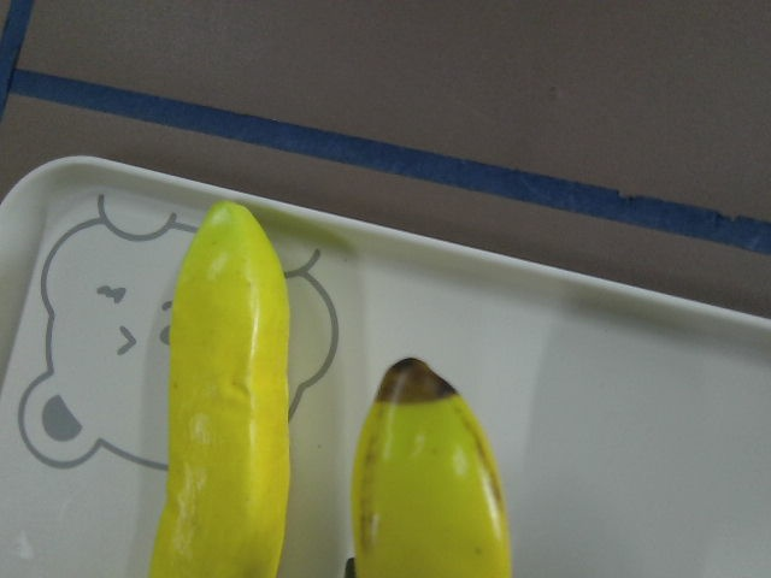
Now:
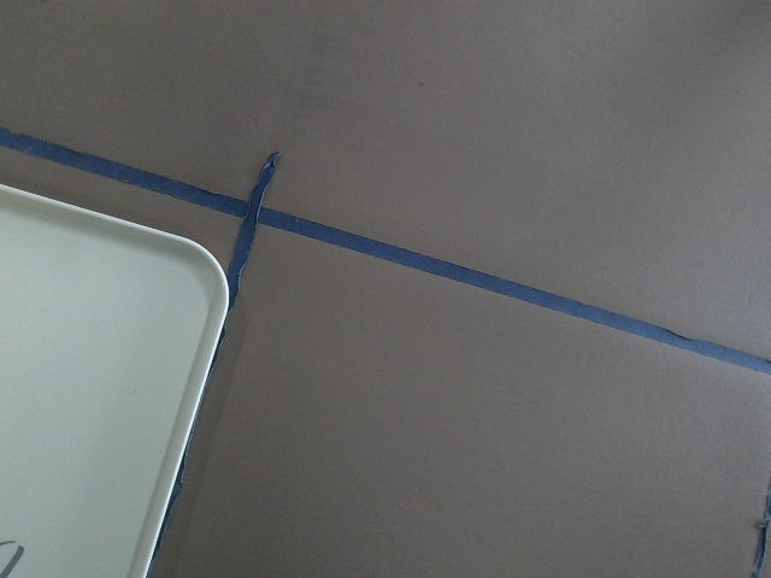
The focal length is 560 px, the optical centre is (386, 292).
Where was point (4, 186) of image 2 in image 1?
[745, 315]
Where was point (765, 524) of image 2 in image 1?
out of view
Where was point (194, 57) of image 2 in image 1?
out of view
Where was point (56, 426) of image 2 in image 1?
out of view
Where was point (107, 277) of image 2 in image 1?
out of view
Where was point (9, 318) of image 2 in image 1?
[755, 550]
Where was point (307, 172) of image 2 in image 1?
out of view
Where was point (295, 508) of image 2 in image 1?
out of view
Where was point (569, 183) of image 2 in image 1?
out of view
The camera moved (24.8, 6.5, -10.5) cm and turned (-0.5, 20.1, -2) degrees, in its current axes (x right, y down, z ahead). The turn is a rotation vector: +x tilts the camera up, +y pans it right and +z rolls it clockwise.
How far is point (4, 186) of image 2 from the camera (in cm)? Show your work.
Match in image 1: (745, 315)
Lens distortion: small
With the camera's turn undone = (745, 315) rotated by (0.5, -20.1, 2) degrees = (510, 315)
Parallax in x = 510 − 4 = 506 px
Pixels from centre = 510 − 386 = 124 px
Depth = (focal length × move right − pixels from centre × move ahead) ÷ parallax = (560 × 24.8 − 124 × (-10.5)) ÷ 506 = (13888 − (-1302)) ÷ 506 = 15190 ÷ 506 = 30.0 cm
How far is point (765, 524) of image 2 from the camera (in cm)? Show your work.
Match in image 1: out of view, so can't triangulate
Depth ≈ 39.6 cm
